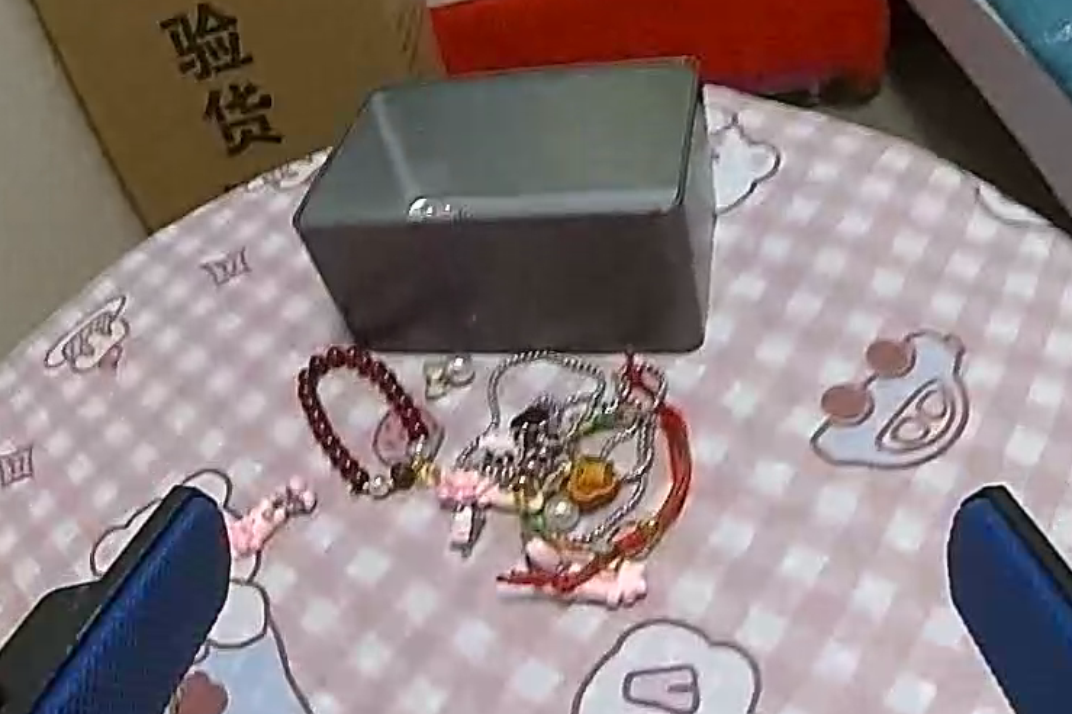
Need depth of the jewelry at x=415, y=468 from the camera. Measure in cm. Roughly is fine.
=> Around 31 centimetres.
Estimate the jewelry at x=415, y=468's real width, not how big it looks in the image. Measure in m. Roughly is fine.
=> Close to 0.04 metres.
